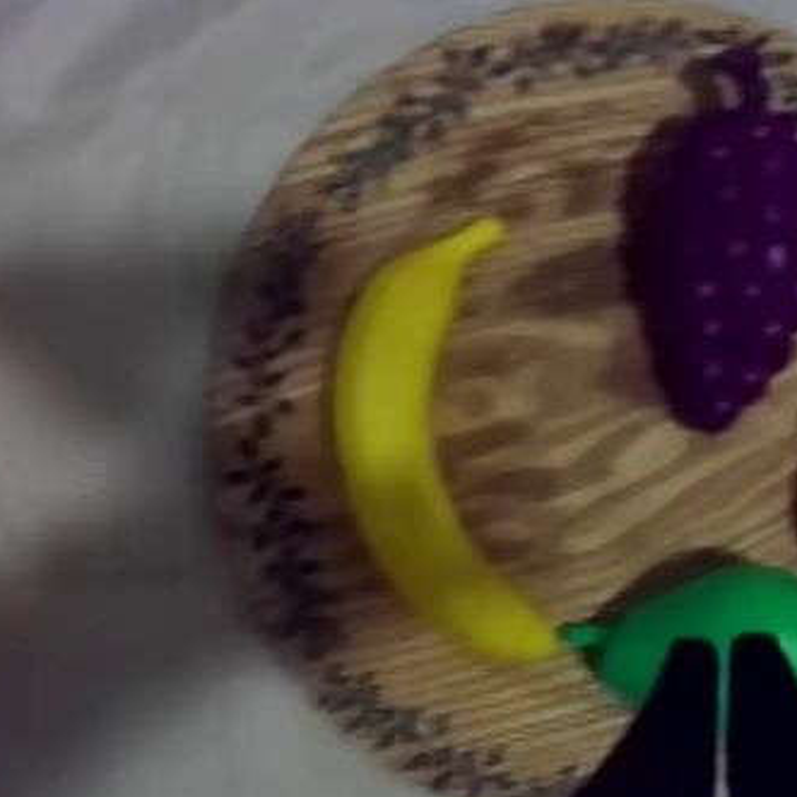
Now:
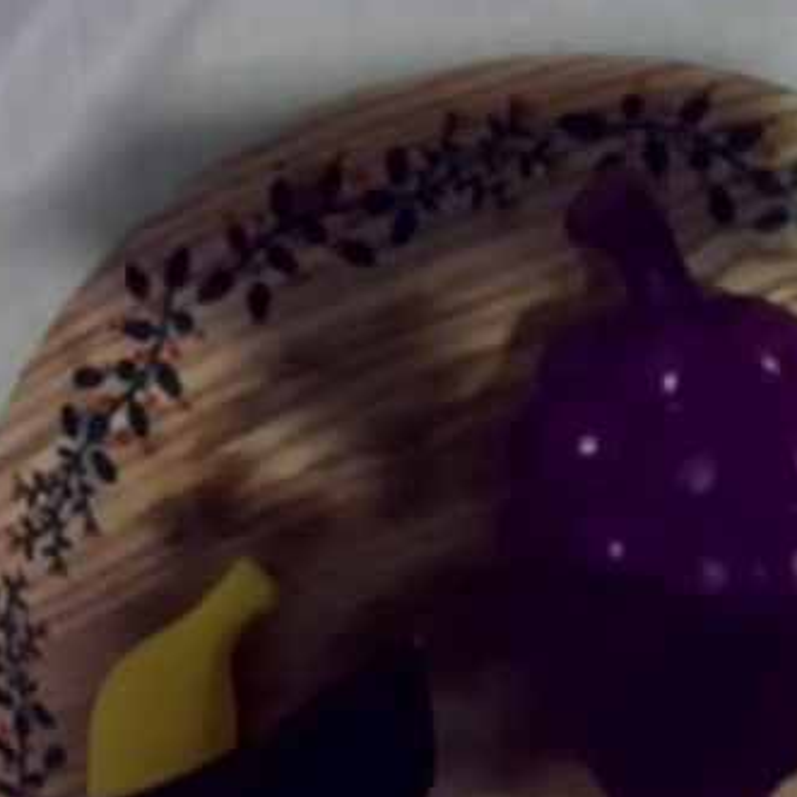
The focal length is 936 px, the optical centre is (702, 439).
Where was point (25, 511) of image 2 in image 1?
[333, 171]
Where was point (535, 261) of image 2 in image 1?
[672, 95]
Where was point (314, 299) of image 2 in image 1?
[554, 89]
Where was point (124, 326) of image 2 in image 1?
[436, 78]
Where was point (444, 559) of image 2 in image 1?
[596, 239]
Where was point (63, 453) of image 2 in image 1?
[375, 140]
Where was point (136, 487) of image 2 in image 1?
[420, 167]
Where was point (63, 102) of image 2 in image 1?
out of view
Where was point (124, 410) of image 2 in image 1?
[426, 123]
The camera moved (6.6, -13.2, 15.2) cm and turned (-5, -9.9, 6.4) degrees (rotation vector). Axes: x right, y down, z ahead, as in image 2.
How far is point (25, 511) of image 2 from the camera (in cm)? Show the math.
Same point in image 1: (333, 171)
Lens distortion: too large to triangulate
Depth ≈ 17.5 cm
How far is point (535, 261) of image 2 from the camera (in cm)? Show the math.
Same point in image 1: (672, 95)
Lens distortion: too large to triangulate
Depth ≈ 18.9 cm
